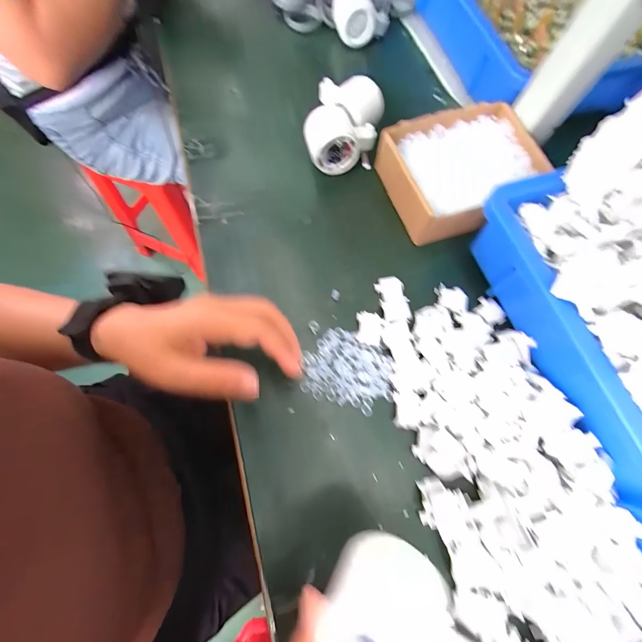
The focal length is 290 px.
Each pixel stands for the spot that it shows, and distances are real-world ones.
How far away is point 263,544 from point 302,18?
2.485 ft

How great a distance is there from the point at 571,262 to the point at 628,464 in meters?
0.168

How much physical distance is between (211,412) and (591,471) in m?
0.406

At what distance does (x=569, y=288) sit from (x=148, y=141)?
2.499 feet

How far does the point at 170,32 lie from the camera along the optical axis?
51.7cm

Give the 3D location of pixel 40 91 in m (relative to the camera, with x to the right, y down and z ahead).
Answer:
(-0.500, -0.409, 0.522)

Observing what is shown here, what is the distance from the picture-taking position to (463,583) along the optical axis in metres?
0.232

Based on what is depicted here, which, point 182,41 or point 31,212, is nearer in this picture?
point 182,41

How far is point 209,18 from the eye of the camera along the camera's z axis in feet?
1.716

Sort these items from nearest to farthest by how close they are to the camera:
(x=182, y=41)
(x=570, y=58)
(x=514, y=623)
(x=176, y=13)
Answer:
(x=514, y=623)
(x=570, y=58)
(x=176, y=13)
(x=182, y=41)

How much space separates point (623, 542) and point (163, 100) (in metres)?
0.931

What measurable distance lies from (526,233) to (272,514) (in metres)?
0.354

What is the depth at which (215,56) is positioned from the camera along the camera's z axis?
1.859ft

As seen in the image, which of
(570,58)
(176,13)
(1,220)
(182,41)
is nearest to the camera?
(570,58)

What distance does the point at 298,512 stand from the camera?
0.888 feet

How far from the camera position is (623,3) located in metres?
0.244

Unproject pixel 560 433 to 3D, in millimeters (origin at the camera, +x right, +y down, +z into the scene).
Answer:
(218, 102, 267)

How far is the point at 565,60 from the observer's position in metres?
0.294

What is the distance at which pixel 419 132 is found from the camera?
363 millimetres

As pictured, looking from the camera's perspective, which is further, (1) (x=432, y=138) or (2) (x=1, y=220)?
(2) (x=1, y=220)

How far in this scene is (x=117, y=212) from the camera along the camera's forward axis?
105.3 cm

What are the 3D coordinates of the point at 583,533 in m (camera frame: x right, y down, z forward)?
(0.214, 0.173, 0.239)

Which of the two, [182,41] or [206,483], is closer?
[206,483]
